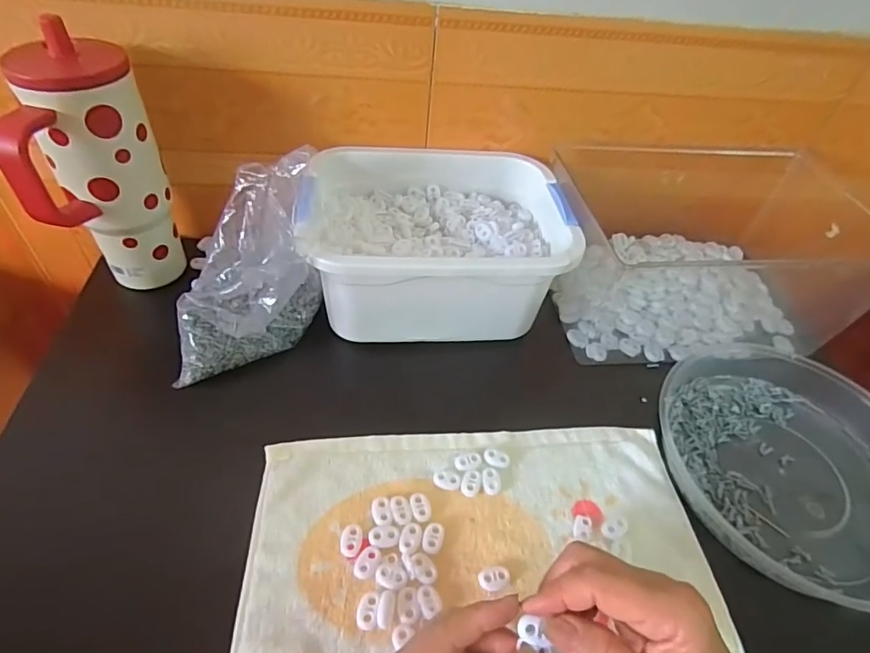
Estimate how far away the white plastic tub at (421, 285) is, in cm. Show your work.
Edge pixels: (297, 230), (581, 230)
Real span ≈ 28.8 cm
Apparent span = 581 - 297 = 284 px
Focal length ≈ 500 px
Depth = focal length * real span / apparent span = 500 * 28.8 / 284 = 50.7 cm
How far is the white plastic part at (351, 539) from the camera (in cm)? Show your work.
Edge pixels: (351, 524), (351, 558)
Real span ≈ 2.5 cm
Apparent span = 558 - 524 = 34 px
Depth = focal length * real span / apparent span = 500 * 2.5 / 34 = 36.8 cm
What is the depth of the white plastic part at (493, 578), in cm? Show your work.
Edge pixels: (477, 579), (510, 579)
Real span ≈ 2.3 cm
Apparent span = 510 - 477 = 33 px
Depth = focal length * real span / apparent span = 500 * 2.3 / 33 = 34.8 cm
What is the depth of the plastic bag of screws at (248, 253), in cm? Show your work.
Edge pixels: (312, 149), (175, 388)
Real span ≈ 24.4 cm
Apparent span = sqrt((312 - 175)^2 + (388 - 149)^2) = 275 px
Depth = focal length * real span / apparent span = 500 * 24.4 / 275 = 44.4 cm
